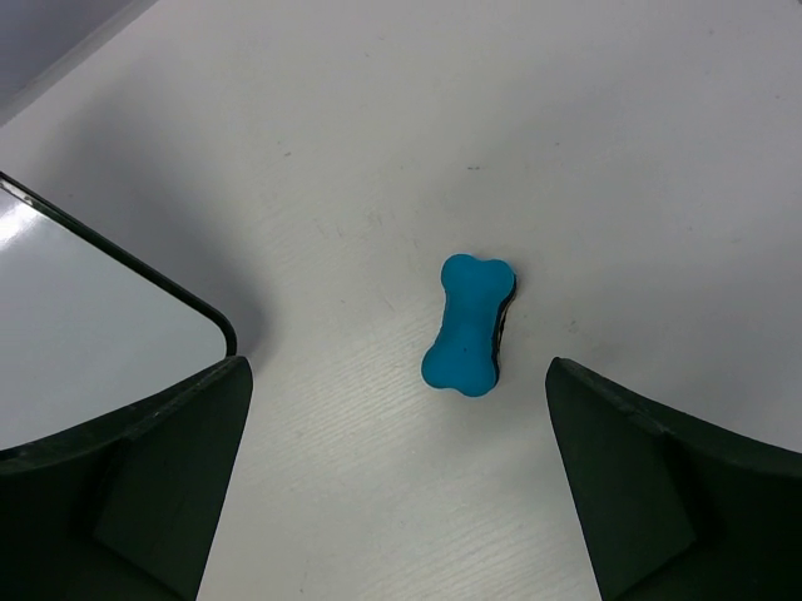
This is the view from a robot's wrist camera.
- closer_to_gripper the board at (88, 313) or the eraser: eraser
